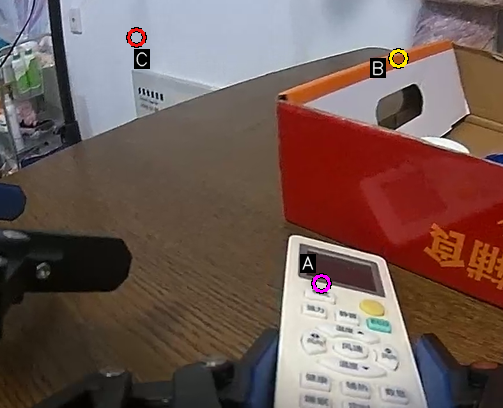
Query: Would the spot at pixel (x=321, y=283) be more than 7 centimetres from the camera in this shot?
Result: yes
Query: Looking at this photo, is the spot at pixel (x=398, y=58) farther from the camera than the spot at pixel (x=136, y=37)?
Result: no
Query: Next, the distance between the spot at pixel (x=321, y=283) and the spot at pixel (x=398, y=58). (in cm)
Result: 20.8 centimetres
